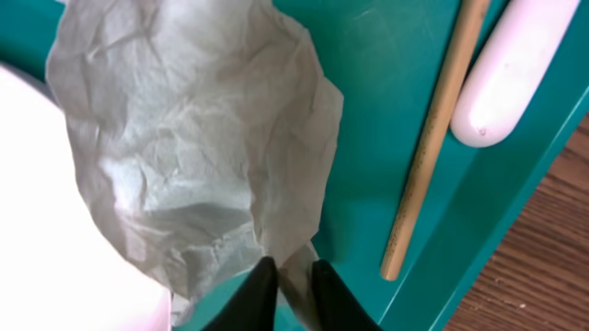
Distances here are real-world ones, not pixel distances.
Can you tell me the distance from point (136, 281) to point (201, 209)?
0.228 feet

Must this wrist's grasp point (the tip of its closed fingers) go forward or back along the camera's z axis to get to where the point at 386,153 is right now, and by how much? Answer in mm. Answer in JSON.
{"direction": "forward", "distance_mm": 20}

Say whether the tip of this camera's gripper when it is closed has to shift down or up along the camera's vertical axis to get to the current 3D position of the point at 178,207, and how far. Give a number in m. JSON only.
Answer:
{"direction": "up", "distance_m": 0.020}

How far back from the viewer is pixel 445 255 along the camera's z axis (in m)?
0.120

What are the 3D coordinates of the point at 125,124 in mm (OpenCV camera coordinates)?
(-52, -13, 90)

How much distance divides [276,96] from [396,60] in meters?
0.045

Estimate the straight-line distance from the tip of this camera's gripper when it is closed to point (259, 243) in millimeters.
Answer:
15

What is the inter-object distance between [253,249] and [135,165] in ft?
0.157

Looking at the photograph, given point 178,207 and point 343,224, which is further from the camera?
point 343,224

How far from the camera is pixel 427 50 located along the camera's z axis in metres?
0.103

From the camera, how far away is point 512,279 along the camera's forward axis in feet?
0.432

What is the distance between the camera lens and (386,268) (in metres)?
0.126

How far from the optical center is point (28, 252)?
5.46 inches

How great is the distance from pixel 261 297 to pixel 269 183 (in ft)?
0.126

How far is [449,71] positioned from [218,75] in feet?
0.250

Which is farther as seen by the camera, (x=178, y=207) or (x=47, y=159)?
(x=47, y=159)

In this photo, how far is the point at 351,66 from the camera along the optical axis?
0.106 metres

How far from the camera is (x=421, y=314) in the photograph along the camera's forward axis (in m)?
0.125

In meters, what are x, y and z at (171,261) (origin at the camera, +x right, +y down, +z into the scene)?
(-0.043, 0.033, 0.103)

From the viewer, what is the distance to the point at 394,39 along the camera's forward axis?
102 millimetres

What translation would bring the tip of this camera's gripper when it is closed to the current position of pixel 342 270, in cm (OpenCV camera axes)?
(2.2, 1.3, 3.8)

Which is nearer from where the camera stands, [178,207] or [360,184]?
[178,207]

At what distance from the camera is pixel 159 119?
0.301 ft

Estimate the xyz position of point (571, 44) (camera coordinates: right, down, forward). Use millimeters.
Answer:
(87, -39, 94)

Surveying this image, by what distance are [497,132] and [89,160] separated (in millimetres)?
133
